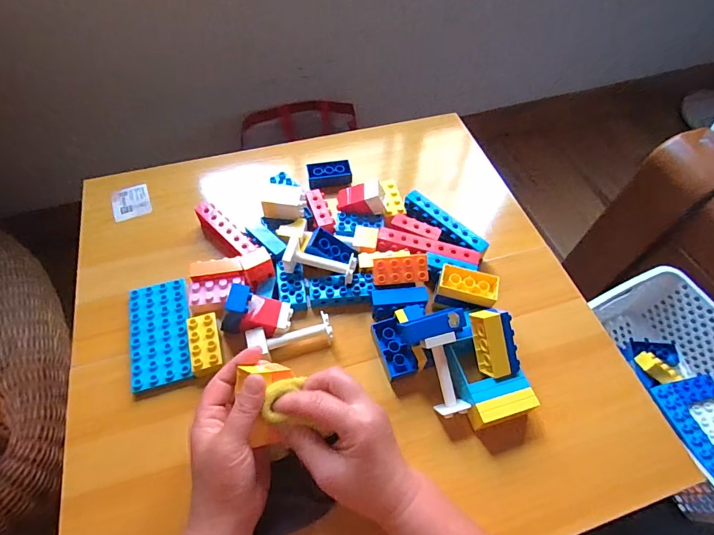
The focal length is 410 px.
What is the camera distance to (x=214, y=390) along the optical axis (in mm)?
363

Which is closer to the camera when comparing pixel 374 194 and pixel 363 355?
pixel 363 355

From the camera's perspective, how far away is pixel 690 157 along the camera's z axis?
692mm

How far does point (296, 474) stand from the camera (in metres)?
0.38

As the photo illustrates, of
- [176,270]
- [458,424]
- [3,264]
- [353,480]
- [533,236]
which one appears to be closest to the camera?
[353,480]

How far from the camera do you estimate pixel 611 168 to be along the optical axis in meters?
1.47

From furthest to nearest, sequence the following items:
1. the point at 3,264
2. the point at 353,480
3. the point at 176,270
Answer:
the point at 3,264 > the point at 176,270 > the point at 353,480

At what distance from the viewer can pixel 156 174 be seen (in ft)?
2.00

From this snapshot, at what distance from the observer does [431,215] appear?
0.54 m

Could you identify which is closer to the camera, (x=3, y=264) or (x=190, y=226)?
(x=190, y=226)

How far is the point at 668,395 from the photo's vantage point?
22.20 inches

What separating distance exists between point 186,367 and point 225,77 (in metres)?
1.05

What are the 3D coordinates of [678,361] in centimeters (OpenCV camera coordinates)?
(50.8, 14.8, 64.4)

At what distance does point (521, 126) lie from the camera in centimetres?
163.1

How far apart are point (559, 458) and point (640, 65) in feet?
5.84

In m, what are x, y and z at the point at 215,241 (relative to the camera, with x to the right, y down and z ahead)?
(-0.188, -0.034, 0.540)

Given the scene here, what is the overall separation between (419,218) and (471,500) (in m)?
0.33

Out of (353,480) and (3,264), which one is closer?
(353,480)

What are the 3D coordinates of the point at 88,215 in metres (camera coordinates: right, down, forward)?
(-0.374, -0.072, 0.565)

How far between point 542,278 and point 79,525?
55.8 centimetres

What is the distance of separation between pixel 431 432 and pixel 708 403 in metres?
0.46

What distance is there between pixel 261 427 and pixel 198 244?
28.4cm

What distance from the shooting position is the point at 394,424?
0.43 meters
